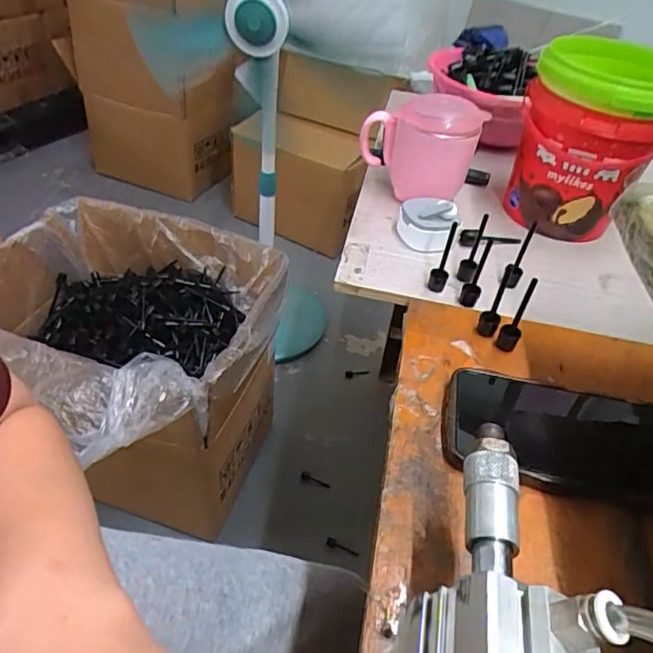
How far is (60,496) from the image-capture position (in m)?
0.249

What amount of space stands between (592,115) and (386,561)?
1.273 feet

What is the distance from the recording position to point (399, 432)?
336mm

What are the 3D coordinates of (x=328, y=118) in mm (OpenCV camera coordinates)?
(5, -619, 1578)

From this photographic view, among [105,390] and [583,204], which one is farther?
[105,390]

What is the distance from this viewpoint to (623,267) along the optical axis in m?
0.497

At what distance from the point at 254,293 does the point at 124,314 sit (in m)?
0.221

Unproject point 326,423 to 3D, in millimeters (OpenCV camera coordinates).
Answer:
(1, 221, 1209)

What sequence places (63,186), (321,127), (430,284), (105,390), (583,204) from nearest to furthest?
(430,284) → (583,204) → (105,390) → (321,127) → (63,186)

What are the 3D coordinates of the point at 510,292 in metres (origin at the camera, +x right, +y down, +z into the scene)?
(0.162, -0.030, 0.467)

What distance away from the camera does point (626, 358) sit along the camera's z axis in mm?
399

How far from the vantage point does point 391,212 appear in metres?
0.529

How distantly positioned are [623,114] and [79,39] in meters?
1.852

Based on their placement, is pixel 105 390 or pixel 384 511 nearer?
pixel 384 511

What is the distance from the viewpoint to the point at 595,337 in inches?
16.37

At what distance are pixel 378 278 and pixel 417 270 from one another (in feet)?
0.115

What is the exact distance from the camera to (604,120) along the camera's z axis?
0.436 metres

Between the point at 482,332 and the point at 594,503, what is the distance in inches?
5.70

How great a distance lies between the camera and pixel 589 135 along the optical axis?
1.448 feet

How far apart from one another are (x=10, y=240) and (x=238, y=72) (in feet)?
4.537

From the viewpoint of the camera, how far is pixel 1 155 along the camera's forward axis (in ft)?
6.652

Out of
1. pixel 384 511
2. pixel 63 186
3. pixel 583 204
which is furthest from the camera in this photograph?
pixel 63 186

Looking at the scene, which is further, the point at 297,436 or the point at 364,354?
the point at 364,354
